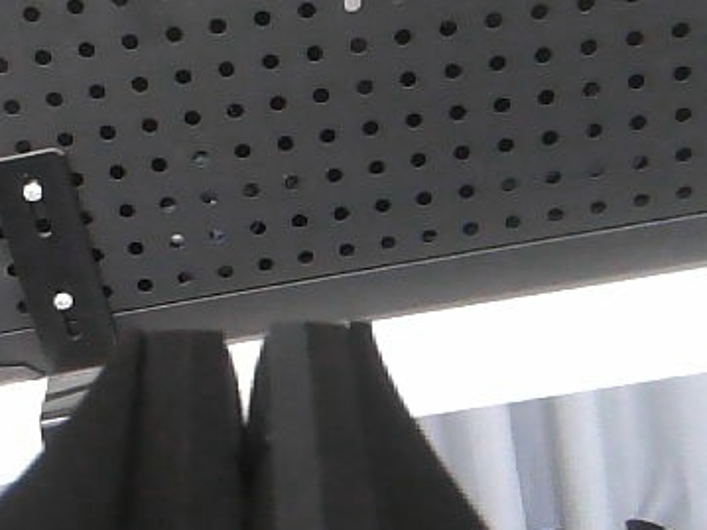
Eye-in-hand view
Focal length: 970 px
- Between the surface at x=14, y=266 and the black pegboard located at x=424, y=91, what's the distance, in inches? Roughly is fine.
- About 7 in.
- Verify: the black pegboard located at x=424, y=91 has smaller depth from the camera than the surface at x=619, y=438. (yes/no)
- Yes.
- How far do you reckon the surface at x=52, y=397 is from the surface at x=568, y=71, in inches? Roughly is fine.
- About 9 in.
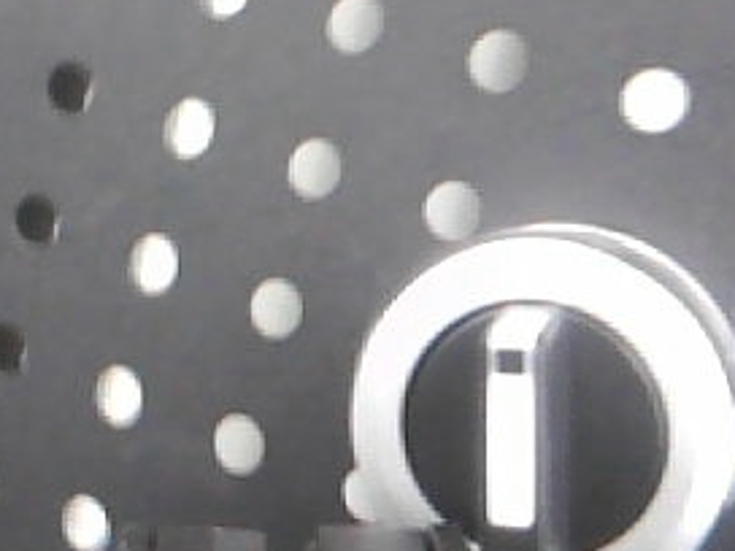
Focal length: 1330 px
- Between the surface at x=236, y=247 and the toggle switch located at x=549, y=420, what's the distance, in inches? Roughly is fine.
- About 2 in.
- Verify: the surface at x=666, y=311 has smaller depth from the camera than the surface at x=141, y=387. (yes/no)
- Yes.
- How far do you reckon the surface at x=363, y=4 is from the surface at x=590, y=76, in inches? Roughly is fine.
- About 1 in.
